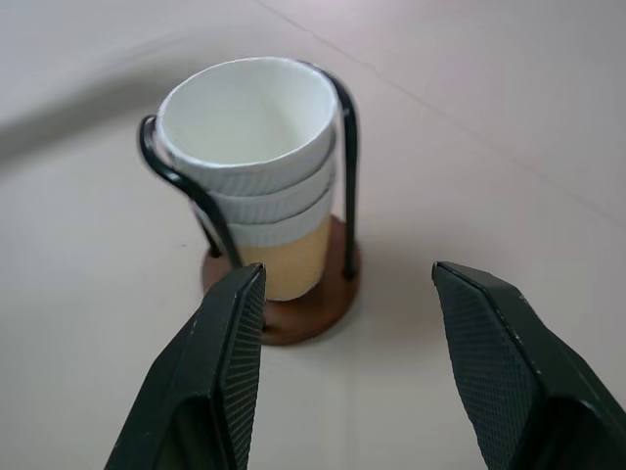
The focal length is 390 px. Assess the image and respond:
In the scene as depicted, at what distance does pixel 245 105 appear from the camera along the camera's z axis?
18.9 centimetres

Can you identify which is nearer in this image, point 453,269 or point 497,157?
point 453,269

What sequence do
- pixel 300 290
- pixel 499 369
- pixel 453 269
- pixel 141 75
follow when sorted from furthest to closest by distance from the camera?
1. pixel 141 75
2. pixel 300 290
3. pixel 453 269
4. pixel 499 369

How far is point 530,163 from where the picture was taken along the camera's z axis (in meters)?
0.31

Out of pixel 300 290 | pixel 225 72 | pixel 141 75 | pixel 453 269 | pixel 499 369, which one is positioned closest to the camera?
pixel 499 369

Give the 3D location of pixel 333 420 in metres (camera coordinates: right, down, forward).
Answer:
(0.013, 0.096, 0.199)

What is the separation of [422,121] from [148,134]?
0.838ft

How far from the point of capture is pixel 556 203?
285 millimetres

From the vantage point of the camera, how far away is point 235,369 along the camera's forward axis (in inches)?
2.62

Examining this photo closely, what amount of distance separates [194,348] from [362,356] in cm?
17.2

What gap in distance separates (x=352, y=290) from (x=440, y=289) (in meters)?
0.14

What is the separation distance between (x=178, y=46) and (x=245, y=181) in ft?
1.25

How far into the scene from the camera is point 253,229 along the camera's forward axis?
0.571 ft

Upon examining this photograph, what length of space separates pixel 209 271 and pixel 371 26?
1.183 ft

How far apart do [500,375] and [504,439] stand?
1.1 centimetres

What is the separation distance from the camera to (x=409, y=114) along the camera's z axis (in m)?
0.35

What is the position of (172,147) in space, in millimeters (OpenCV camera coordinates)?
(-54, -35, 153)

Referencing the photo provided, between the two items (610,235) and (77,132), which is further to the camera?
(77,132)

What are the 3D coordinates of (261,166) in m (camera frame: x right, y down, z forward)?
(-0.018, -0.026, 0.146)

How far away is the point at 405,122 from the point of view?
346 millimetres

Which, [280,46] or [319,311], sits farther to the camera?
[280,46]

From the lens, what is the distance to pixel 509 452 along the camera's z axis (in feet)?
0.22

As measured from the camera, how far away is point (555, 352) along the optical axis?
63 mm
